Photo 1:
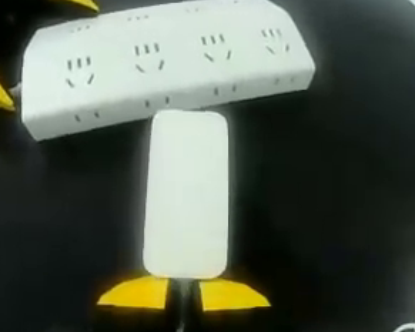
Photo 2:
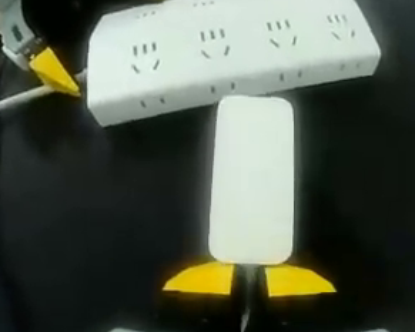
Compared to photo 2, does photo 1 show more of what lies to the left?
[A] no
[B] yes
[A] no
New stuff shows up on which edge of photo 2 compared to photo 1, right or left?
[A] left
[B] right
[A] left
